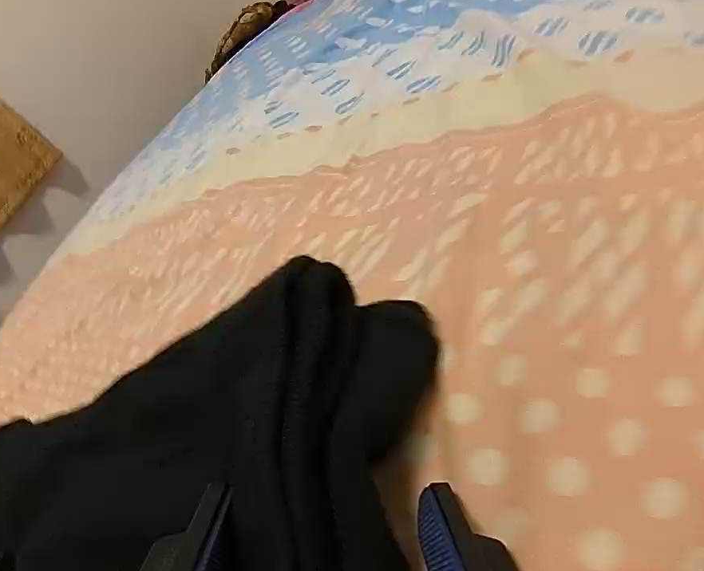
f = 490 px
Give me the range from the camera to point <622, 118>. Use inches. Looks like 7.9 inches.
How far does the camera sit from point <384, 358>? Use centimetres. Around 15.2 centimetres.
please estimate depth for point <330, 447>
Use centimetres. It's about 12.6 centimetres away.
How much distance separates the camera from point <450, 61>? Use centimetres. 35.8 centimetres or so.
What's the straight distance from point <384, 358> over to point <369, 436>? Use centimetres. Somewhere around 2.7 centimetres.
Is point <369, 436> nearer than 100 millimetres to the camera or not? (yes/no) No
